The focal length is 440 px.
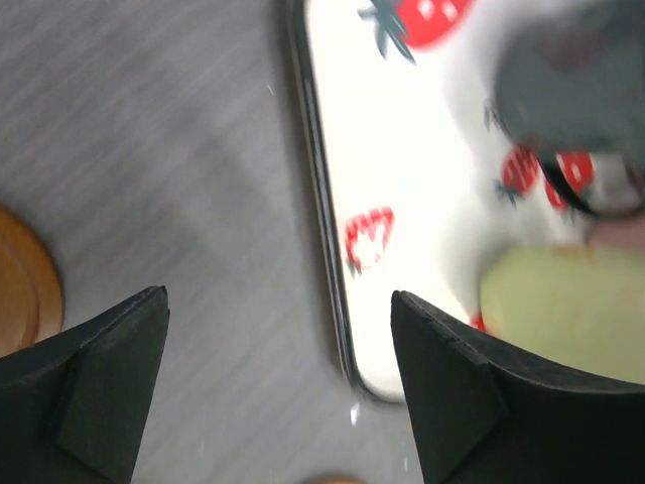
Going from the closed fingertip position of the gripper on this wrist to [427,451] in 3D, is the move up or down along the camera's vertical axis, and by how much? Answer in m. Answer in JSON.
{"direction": "down", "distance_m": 0.035}

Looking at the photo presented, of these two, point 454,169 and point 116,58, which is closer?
point 116,58

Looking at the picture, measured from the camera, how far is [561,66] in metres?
0.24

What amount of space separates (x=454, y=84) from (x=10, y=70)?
22.7 cm

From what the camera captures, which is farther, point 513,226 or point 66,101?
point 513,226

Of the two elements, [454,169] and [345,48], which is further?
[454,169]

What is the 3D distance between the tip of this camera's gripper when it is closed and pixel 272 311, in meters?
0.10

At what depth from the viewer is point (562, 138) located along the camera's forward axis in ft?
0.83

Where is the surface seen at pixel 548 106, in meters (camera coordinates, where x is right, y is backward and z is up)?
(0.123, -0.248, 0.074)

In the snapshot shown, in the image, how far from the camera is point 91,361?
0.09 metres

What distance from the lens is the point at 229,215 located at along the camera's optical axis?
0.22 metres

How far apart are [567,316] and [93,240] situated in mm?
241

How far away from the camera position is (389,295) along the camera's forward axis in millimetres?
268

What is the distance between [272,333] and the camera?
0.801 ft

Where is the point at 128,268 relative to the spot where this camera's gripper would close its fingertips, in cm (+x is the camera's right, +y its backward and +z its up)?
(-7.9, -5.6, 0.6)

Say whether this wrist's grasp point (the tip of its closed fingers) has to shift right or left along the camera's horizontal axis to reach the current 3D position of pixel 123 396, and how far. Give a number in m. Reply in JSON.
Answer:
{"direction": "left", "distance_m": 0.034}

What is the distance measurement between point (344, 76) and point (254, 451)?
218 mm

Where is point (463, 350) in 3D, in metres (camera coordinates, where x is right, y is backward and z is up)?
(0.029, -0.093, -0.022)

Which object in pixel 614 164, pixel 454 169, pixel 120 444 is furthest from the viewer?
pixel 614 164

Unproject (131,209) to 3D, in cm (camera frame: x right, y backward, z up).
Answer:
(-9.1, -20.1, 1.6)

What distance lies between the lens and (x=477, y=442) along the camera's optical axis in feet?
0.28

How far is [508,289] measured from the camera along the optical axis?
0.27 metres

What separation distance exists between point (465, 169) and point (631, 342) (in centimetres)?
12.5

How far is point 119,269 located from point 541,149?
9.86 inches

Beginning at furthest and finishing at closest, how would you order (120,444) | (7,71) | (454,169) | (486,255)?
(486,255) → (454,169) → (7,71) → (120,444)

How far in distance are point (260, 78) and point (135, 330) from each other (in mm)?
149

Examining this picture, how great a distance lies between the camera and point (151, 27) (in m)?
0.19
